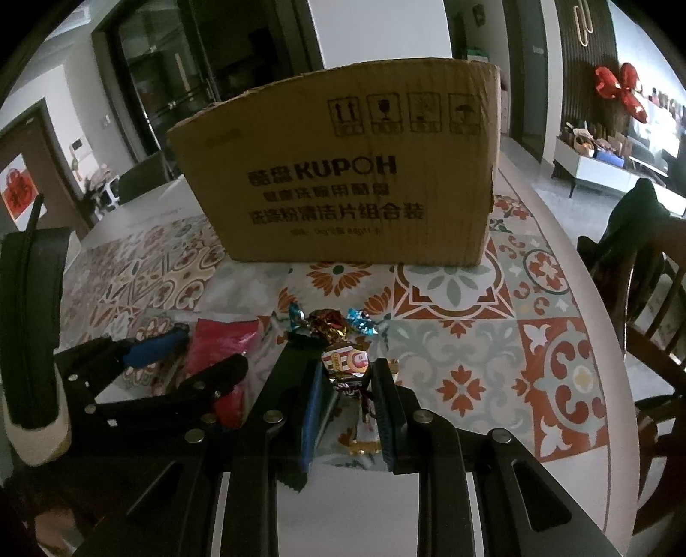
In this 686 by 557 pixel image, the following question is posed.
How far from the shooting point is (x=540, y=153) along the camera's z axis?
5.984 ft

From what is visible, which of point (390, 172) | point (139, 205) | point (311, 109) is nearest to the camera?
point (311, 109)

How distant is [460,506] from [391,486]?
89 millimetres

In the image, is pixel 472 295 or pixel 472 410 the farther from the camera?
pixel 472 295

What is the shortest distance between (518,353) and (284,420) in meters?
0.146

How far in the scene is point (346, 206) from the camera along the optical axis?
17.3 cm

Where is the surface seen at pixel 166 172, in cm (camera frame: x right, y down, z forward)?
(-60.3, -41.2, 66.2)

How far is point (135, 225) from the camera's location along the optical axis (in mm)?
467

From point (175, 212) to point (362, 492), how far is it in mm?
537

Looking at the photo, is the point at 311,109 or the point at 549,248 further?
the point at 549,248

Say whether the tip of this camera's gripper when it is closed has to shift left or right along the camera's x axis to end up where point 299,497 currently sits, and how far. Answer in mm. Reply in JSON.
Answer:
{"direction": "left", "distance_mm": 28}

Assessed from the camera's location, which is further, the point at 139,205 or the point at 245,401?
the point at 139,205

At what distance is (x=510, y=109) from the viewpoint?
2.122 metres

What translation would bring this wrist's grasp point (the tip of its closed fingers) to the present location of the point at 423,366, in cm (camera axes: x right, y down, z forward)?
(4.5, 0.7, 2.3)

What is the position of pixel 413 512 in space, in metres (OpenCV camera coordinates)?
(0.034, 0.111, 0.098)

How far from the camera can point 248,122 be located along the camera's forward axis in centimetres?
13.1

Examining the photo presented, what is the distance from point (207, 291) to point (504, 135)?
3.586 meters

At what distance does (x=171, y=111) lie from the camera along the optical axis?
115.6cm

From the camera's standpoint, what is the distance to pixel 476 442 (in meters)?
0.064

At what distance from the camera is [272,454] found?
0.060m

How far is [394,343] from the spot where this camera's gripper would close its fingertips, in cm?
4.8

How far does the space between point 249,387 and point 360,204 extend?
144mm

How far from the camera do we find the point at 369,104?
11.3 centimetres

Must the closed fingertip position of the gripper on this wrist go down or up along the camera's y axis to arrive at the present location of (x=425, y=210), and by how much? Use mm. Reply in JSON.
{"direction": "up", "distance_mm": 91}

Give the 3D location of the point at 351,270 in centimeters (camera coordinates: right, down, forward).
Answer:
(0.4, -2.0, 21.7)

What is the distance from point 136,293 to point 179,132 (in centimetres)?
23.6

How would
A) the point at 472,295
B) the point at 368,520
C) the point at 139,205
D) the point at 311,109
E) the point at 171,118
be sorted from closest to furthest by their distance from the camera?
the point at 368,520 → the point at 311,109 → the point at 472,295 → the point at 139,205 → the point at 171,118
